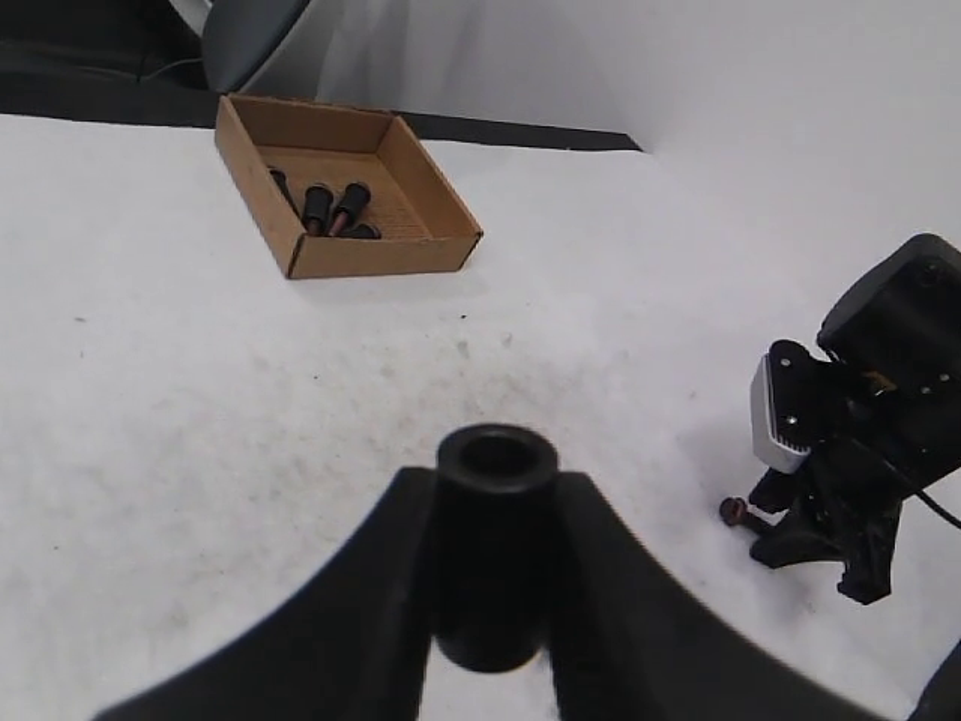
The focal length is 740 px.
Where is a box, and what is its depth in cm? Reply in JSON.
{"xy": [383, 254], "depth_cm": 52.0}
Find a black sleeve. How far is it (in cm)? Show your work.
Pixel: (494, 549)
Endpoints: (495, 424), (495, 672)
Apparent size = 672 - 424 = 248 px
Actual size ≈ 3.7 cm
Distance = focal length * actual size / apparent size = 740 * 3.7 / 248 = 11.0 cm
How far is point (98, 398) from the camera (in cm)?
36.6
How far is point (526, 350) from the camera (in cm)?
54.7
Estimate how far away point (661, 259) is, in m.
0.76
